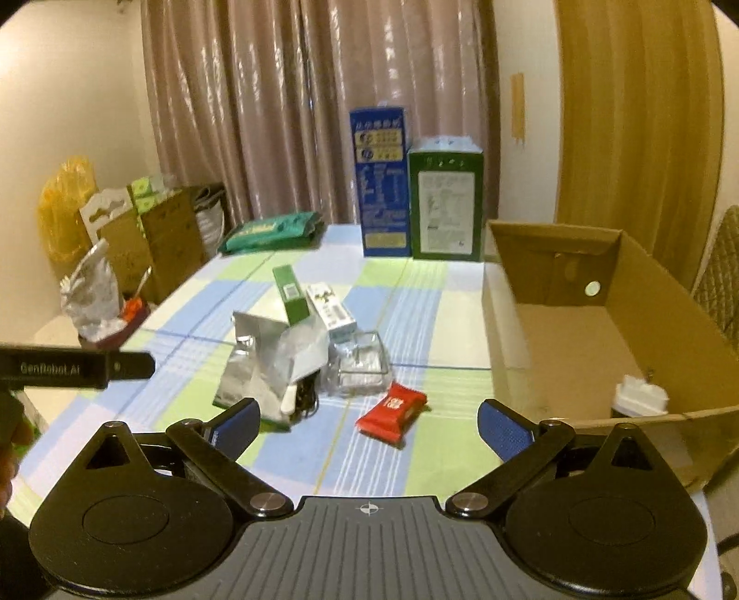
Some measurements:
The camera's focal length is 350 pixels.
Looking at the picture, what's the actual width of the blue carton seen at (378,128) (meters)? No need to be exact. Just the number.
0.09
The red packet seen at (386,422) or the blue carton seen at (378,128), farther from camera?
blue carton
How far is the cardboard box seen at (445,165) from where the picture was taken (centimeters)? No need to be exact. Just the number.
52
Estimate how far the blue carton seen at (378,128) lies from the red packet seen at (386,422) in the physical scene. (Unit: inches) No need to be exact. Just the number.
18
